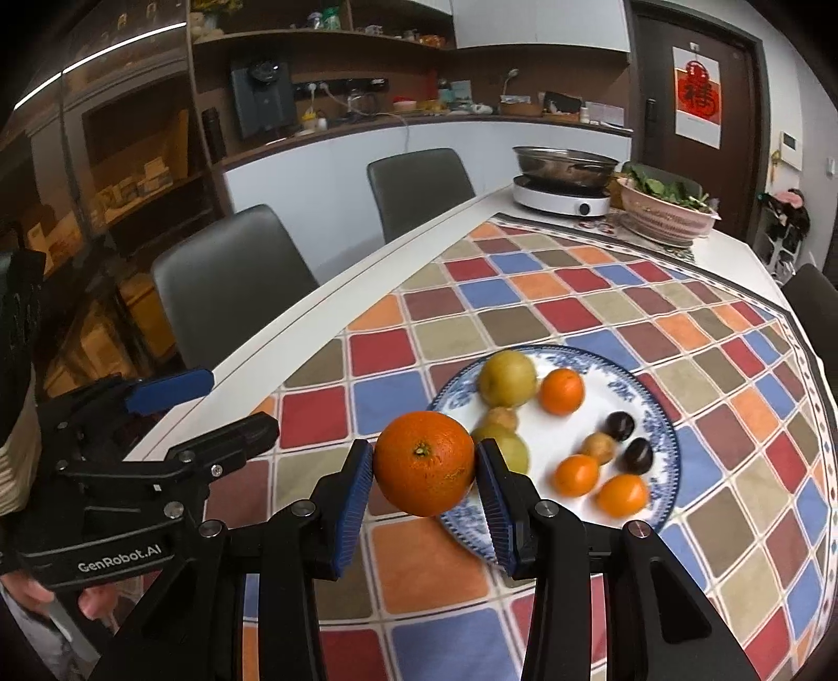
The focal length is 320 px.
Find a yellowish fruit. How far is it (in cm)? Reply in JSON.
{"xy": [507, 381], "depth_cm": 24.5}
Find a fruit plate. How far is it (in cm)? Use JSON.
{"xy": [551, 438], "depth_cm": 24.2}
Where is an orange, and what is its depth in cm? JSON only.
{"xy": [423, 459], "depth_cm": 10.7}
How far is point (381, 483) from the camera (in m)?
0.113
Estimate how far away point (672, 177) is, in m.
0.828
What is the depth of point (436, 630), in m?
0.148
